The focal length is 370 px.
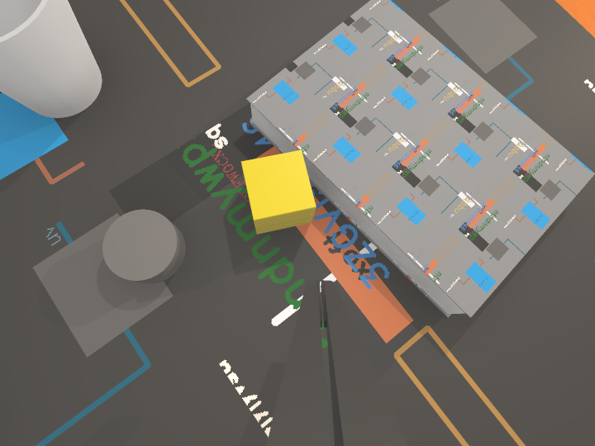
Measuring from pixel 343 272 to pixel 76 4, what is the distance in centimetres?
30.2

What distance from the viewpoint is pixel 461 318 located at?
253 mm

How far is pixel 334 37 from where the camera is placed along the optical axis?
26.7cm

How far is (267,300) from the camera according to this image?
24.9 cm

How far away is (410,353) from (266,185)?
0.15 m

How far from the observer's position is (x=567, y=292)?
0.857 feet

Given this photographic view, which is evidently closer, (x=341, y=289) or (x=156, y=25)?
(x=341, y=289)

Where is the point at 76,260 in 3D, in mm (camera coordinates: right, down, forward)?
(-149, 25, 248)

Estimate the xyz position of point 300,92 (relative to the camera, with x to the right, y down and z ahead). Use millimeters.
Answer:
(2, -90, 254)

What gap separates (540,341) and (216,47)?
0.32 m

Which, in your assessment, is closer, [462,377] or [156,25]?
[462,377]

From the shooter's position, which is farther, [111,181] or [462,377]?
[111,181]

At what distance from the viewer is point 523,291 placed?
26.0 cm

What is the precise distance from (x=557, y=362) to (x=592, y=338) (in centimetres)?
3.2

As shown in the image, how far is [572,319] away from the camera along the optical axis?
0.26m

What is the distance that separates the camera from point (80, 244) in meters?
0.25

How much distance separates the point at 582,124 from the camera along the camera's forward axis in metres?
0.30
